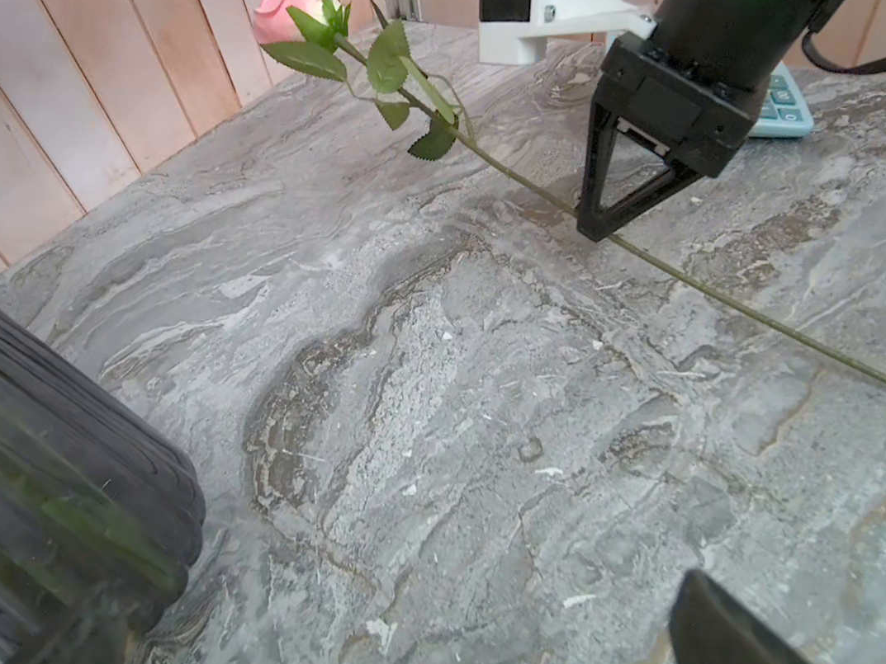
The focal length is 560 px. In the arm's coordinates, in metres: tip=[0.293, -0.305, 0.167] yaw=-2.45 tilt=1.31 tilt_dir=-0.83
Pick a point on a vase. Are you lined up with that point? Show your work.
Vase: at (12, 491)
Going straight down, the gripper lands: below the picture
Offset right in the picture: about -0.133 m
Offset up in the picture: about 0.053 m
Picture right, in the arm's axes = (cos(yaw), sin(yaw)) = (cos(-2.45), sin(-2.45)) = (-0.770, -0.638)
Picture up, in the arm's axes = (-sin(yaw), cos(yaw)) = (0.638, -0.770)
Move = offset right * picture right + offset up * picture up = -0.133 * (-0.770, -0.638) + 0.053 * (0.638, -0.770) = (0.136, 0.044) m
Goal = tip + move = (0.293, -0.305) + (0.136, 0.044) = (0.429, -0.261) m
Length of the move = sqrt(0.136^2 + 0.044^2) = 0.143 m
Lined up (within 0.02 m)? 0.143 >= 0.02, so no
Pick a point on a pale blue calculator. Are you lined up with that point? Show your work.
Pale blue calculator: at (784, 116)
Going straight down, the gripper lands: below the picture
Offset right in the picture: about 0.257 m
Offset up in the picture: about 0.335 m
Picture right, in the arm's axes = (cos(yaw), sin(yaw)) = (cos(-2.45), sin(-2.45)) = (-0.770, -0.638)
Picture up, in the arm's axes = (-sin(yaw), cos(yaw)) = (0.638, -0.770)
Move = offset right * picture right + offset up * picture up = 0.257 * (-0.770, -0.638) + 0.335 * (0.638, -0.770) = (0.016, -0.422) m
Goal = tip + move = (0.293, -0.305) + (0.016, -0.422) = (0.309, -0.727) m
Length of the move = sqrt(0.016^2 + (-0.422)^2) = 0.422 m
Lined up (within 0.02 m)? 0.422 >= 0.02, so no
